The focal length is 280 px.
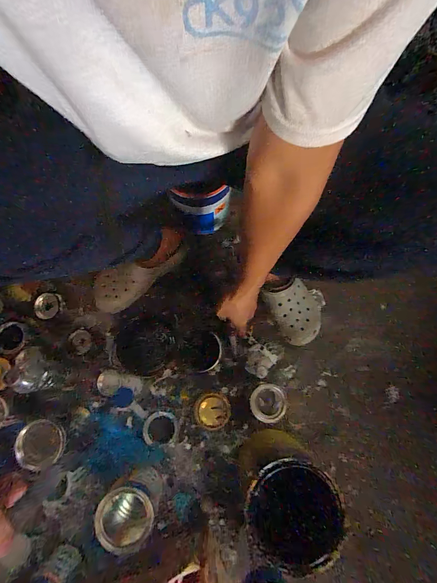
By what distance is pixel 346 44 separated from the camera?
0.186m

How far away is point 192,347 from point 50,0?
2.063ft

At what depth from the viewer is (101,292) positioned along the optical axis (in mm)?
698

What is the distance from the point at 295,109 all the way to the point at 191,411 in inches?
25.45

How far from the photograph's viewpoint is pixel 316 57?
0.199 metres

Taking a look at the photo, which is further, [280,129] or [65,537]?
[65,537]

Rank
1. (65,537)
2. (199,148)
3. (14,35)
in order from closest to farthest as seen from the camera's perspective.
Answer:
(14,35) → (199,148) → (65,537)

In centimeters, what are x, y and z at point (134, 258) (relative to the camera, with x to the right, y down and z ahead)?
(-20.3, -7.9, 68.7)

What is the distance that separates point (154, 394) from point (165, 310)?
20.6cm

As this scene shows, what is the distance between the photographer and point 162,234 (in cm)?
70.2

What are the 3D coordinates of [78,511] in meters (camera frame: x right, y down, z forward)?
(-0.292, 0.459, 0.593)

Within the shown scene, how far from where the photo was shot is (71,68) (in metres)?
0.232

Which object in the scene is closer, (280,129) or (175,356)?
(280,129)

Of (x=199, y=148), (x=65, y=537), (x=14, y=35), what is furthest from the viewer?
(x=65, y=537)

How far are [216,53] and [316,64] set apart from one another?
0.075m

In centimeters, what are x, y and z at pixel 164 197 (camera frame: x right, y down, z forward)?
(-13.1, -22.7, 68.6)

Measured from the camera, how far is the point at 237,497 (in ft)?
2.072

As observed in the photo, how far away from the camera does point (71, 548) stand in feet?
1.845

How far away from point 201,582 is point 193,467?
19.4 centimetres

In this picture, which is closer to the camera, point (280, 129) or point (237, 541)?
point (280, 129)

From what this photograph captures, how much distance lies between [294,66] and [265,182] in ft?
0.404

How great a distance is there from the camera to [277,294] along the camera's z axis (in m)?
0.689

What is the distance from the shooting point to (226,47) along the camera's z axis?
0.691 feet
